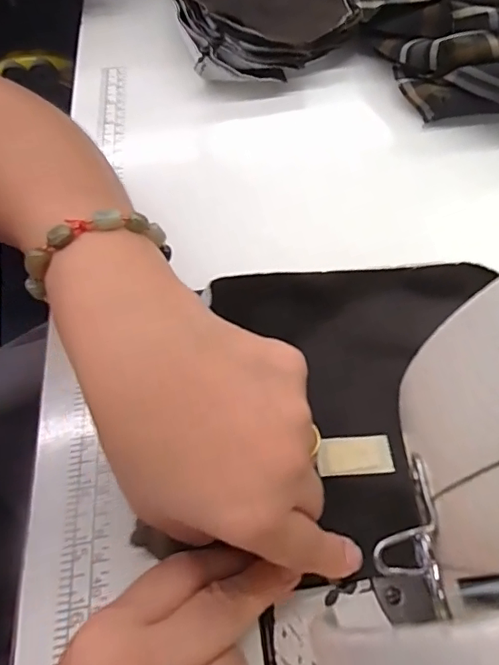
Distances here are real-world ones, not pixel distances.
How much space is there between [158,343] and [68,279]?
48 millimetres

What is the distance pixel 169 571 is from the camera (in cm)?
24.0

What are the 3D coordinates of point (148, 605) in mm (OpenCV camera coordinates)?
(-37, 98, 225)

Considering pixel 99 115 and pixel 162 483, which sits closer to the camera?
pixel 162 483

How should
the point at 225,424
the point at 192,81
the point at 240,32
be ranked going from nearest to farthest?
the point at 225,424, the point at 240,32, the point at 192,81

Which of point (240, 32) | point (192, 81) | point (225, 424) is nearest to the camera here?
point (225, 424)

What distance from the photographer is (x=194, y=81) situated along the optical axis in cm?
42.7

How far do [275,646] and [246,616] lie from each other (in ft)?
0.12

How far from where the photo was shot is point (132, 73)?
436 millimetres

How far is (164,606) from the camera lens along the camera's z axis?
22.7 centimetres

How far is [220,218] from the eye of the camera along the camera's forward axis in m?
0.45

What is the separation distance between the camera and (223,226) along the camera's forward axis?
0.46m

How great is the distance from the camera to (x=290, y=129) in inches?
16.27

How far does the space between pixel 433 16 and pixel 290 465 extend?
0.36m

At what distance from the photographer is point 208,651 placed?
22.1cm

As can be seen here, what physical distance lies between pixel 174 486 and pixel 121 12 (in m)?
0.48

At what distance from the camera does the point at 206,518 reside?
214 mm

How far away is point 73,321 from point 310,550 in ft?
0.45

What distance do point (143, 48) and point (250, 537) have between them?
437 mm

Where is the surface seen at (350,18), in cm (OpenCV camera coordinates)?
(9.2, -28.7, 40.3)

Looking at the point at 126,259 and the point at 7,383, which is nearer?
the point at 126,259

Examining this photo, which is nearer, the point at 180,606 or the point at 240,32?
the point at 180,606

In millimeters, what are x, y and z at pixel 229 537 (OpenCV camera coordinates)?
(-6, 72, 214)
